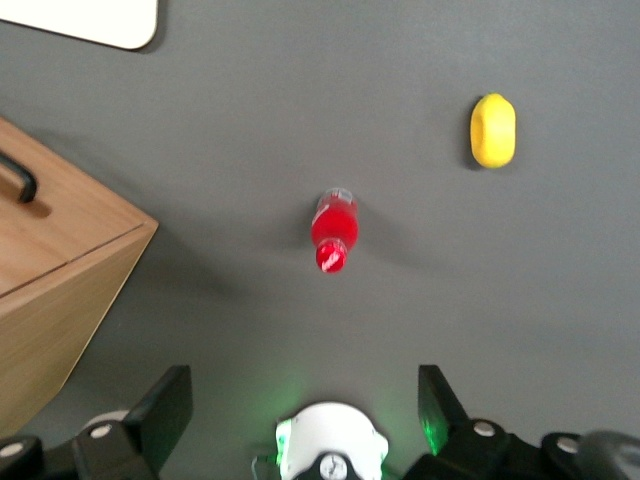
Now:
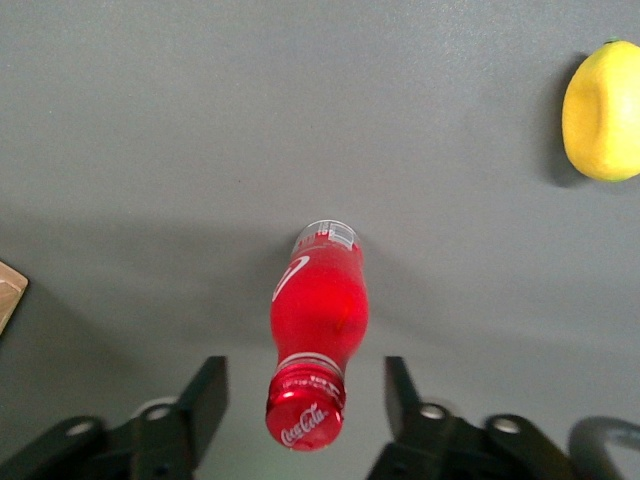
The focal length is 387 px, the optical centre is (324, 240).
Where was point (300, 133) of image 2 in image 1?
[321, 138]
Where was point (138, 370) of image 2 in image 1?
[220, 279]
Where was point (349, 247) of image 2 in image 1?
[349, 202]
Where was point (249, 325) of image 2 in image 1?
[289, 251]
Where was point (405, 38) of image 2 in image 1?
[381, 85]
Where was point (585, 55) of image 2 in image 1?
[481, 96]
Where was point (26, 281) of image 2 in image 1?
[158, 223]
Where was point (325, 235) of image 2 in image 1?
[336, 196]
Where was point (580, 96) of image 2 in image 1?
[476, 121]
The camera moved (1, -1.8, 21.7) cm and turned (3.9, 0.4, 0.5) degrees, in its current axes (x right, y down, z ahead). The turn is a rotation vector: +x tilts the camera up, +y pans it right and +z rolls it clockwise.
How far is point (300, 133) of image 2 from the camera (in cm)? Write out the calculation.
Match in image 1: (321, 138)
Lens distortion: small
With the camera's turn undone = (321, 138) rotated by (-3.9, -0.4, -0.5) degrees = (318, 166)
Parallax in y = 166 - 133 = 33 px
Pixels from centre = 166 - 240 = -74 px
Depth = (focal length * move down - pixels from centre * move ahead) / parallax = (387 * (-1.8) - (-74) * 21.7) / 33 = (-696.6 - (-1605.8)) / 33 = 909.2 / 33 = 27.6 cm
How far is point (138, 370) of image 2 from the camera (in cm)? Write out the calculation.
Match in image 1: (220, 279)
Lens distortion: small
With the camera's turn undone = (220, 279) rotated by (-3.9, -0.4, -0.5) degrees = (217, 307)
Parallax in x = 217 - 138 = 79 px
Pixels from centre = 217 - 324 = -107 px
Depth = (focal length * move right - pixels from centre * move ahead) / parallax = (387 * 1 - (-107) * 21.7) / 79 = (387 - (-2321.9)) / 79 = 2708.9 / 79 = 34.3 cm
